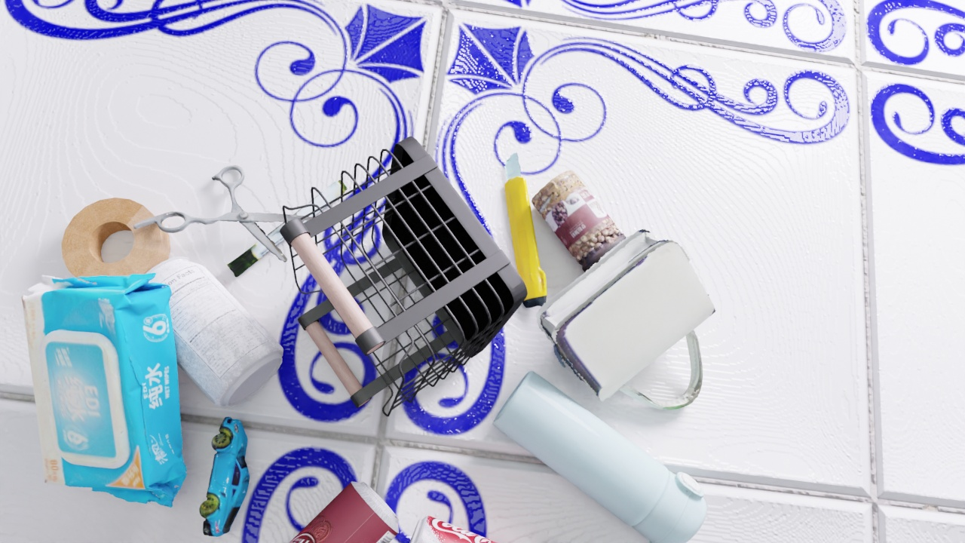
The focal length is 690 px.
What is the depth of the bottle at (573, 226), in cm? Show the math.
Opposite edges: (548, 182), (604, 254)
True span across the line of sight ~ 9.5 cm
Span in pixels = sqrt((604 - 548)**2 + (254 - 182)**2) = 91 px
Depth = focal length * true span / span in pixels = 690 * 9.5 / 91 = 72.0 cm
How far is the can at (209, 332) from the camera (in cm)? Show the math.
Opposite edges: (150, 270), (261, 387)
True span across the line of sight ~ 15.2 cm
Span in pixels = sqrt((261 - 150)**2 + (387 - 270)**2) = 161 px
Depth = focal length * true span / span in pixels = 690 * 15.2 / 161 = 65.1 cm
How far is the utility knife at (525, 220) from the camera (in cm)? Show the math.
Opposite edges: (508, 158), (537, 306)
True span across the line of sight ~ 15.9 cm
Span in pixels = sqrt((537 - 508)**2 + (306 - 158)**2) = 151 px
Depth = focal length * true span / span in pixels = 690 * 15.9 / 151 = 72.7 cm
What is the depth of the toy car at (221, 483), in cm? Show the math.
Opposite edges: (238, 419), (217, 536)
True span across the line of sight ~ 10.9 cm
Span in pixels = sqrt((238 - 217)**2 + (536 - 419)**2) = 119 px
Depth = focal length * true span / span in pixels = 690 * 10.9 / 119 = 63.2 cm
